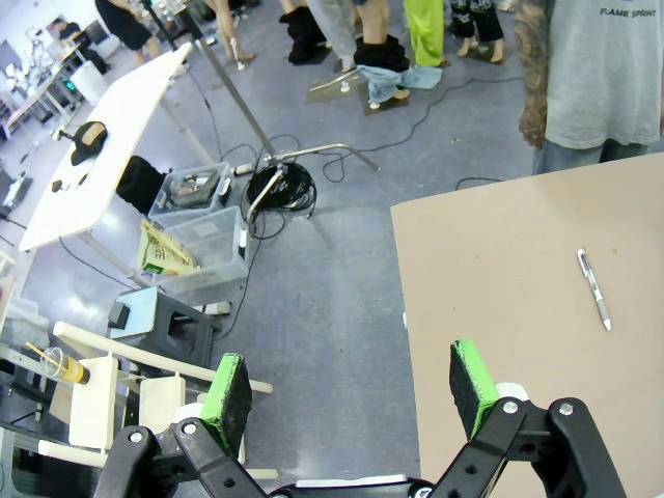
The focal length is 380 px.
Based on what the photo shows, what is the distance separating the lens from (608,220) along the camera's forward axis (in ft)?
1.74

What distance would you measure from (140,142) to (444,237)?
3.42 meters

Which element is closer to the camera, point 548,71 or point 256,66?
point 548,71

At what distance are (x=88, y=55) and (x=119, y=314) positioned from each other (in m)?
5.94

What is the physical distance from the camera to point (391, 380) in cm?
136.3

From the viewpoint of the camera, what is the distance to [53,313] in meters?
2.30

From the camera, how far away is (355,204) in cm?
187.1

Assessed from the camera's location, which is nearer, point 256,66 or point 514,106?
point 514,106

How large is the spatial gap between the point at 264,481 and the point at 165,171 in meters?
2.35

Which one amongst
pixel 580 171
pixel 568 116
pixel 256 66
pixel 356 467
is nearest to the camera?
pixel 580 171

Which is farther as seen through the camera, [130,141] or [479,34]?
[479,34]

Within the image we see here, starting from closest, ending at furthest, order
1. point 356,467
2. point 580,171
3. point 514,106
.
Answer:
point 580,171 → point 356,467 → point 514,106

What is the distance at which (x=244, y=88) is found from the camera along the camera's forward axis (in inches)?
115.18

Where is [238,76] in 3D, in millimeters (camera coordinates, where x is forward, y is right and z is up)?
(3115, -859, 1631)

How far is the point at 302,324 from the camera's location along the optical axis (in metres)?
1.61

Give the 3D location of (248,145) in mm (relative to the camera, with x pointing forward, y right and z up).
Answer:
(2475, -573, 747)

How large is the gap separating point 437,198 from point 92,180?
122.7cm

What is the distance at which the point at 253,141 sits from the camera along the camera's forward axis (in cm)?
248.5

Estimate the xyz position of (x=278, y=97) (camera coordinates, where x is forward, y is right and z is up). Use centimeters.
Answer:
(266.6, -40.4, 119.2)

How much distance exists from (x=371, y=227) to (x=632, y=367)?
4.618ft

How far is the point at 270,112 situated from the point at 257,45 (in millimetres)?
1395

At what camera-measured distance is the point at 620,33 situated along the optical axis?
45.0 cm

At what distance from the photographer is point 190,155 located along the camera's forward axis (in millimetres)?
2710
